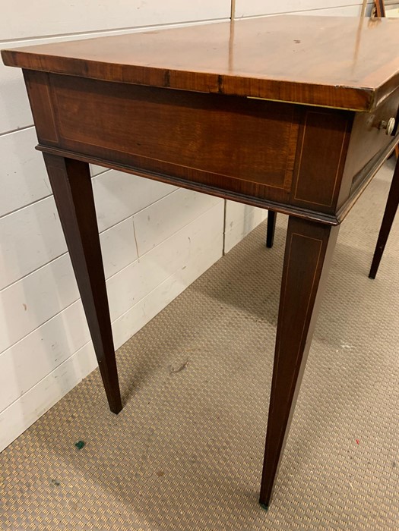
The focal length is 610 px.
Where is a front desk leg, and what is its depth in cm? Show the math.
Pixel: (294, 332)
Edges: (264, 505), (315, 223)
Size in pixels = sqrt((315 - 264)**2 + (505 - 223)**2) = 287 px
True size ~ 56.0 cm
Distance = focal length * true size / size in pixels = 610 * 56.0 / 287 = 119.0 cm
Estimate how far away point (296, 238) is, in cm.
111.8
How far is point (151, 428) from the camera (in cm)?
166.9
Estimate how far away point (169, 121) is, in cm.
113.2
